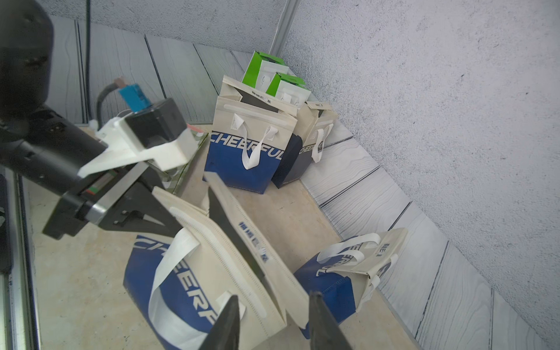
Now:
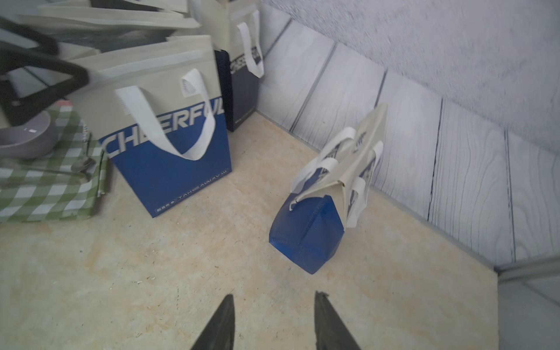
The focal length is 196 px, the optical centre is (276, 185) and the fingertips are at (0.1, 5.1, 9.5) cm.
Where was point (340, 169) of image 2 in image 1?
[367, 264]
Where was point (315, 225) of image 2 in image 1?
[328, 296]
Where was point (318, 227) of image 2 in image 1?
[330, 299]
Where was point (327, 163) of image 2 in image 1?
[357, 255]
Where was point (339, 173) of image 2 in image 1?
[367, 267]
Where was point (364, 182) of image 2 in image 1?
[379, 280]
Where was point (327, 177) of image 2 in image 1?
[355, 265]
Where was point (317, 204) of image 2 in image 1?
[337, 280]
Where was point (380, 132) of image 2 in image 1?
[398, 248]
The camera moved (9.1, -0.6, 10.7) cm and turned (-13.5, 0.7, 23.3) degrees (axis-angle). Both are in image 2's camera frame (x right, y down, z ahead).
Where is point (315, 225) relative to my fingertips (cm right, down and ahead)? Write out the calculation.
In image 1: (328, 296)
Lens distortion: small, but non-square pixels can throw off triangulation
Depth ≈ 29.7 cm
Right of the camera ≈ 5.9 cm
Down from the camera ≈ 5.6 cm
From the fingertips = (right, down, depth) - fingertips = (5.9, 5.6, 29.7) - (0.1, 5.1, 9.5) = (5.8, 0.5, 20.2) cm
Between the fingers? no
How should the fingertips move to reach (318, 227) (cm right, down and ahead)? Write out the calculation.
In image 1: (330, 299)
Lens distortion: small, but non-square pixels can throw off triangulation
Depth ≈ 29.7 cm
Right of the camera ≈ 6.3 cm
Down from the camera ≈ 5.9 cm
From the fingertips = (right, down, depth) - fingertips = (6.3, 5.9, 29.7) - (0.1, 5.1, 9.5) = (6.2, 0.8, 20.2) cm
Between the fingers? no
